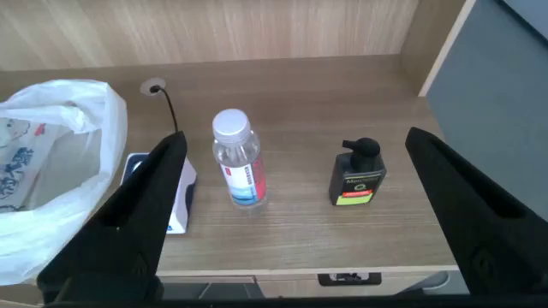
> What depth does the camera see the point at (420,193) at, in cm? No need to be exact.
approx. 48 centimetres
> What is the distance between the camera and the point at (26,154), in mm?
approx. 498 millimetres
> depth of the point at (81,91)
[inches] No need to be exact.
approx. 20 inches
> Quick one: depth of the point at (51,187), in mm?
approx. 490 millimetres
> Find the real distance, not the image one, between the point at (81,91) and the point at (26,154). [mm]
approx. 146 millimetres
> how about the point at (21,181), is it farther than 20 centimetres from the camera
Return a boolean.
true
